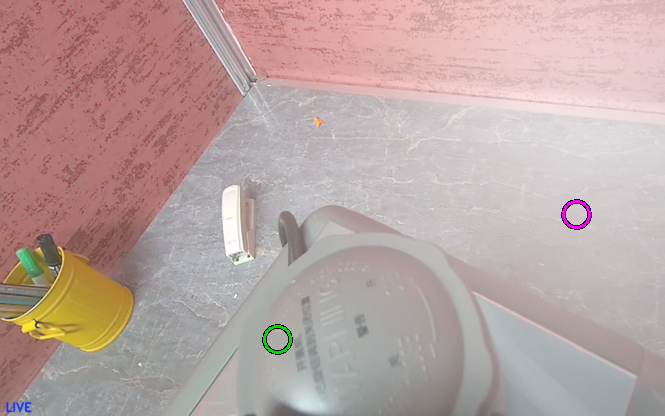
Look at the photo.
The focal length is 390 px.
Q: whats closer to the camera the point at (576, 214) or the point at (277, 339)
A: point at (277, 339)
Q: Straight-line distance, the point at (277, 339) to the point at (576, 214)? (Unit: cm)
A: 43.6
